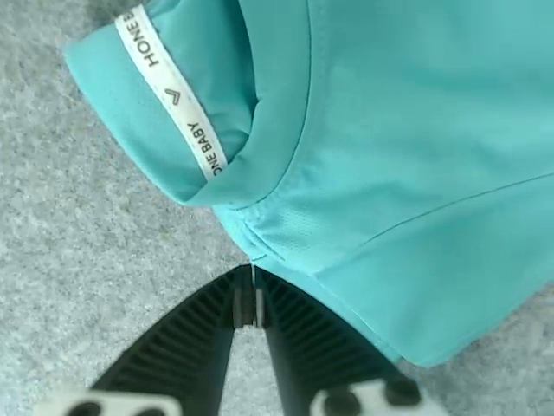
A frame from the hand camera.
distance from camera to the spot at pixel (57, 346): 19.7 centimeters.
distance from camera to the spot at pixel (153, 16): 12.5 centimeters.
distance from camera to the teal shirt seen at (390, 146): 14.1 centimeters.
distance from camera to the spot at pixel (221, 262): 18.0 centimeters.
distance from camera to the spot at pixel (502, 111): 14.8 centimeters.
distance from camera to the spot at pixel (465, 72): 14.5 centimeters.
